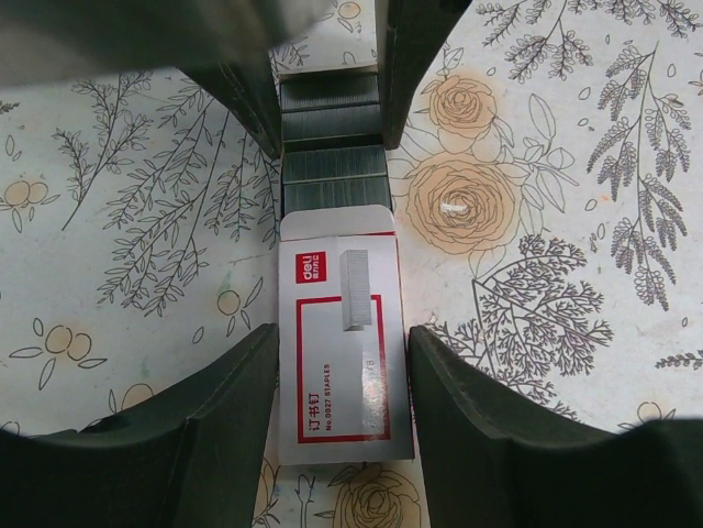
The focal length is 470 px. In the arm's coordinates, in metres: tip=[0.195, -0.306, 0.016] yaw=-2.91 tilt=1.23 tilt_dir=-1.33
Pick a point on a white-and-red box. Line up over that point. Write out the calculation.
White-and-red box: at (344, 424)
Going straight down, the gripper lands at: (344, 328)
Offset right in the picture ≈ 0.000 m
Offset up in the picture ≈ -0.029 m
Picture right, in the arm's axes = (cos(yaw), sin(yaw)) = (cos(-2.91), sin(-2.91)) = (-0.973, -0.230)
Picture up, in the arm's axes = (-sin(yaw), cos(yaw)) = (0.230, -0.973)
Move = offset right × picture right + offset up × picture up = 0.000 × (-0.973, -0.230) + (-0.029) × (0.230, -0.973) = (-0.007, 0.028) m
New position = tip + move = (0.195, -0.306) + (-0.007, 0.028) = (0.188, -0.278) m
Distance to move = √((-0.007)² + 0.028²) = 0.029 m
Already lined up (within 0.02 m)? 0.029 ≥ 0.02, so no
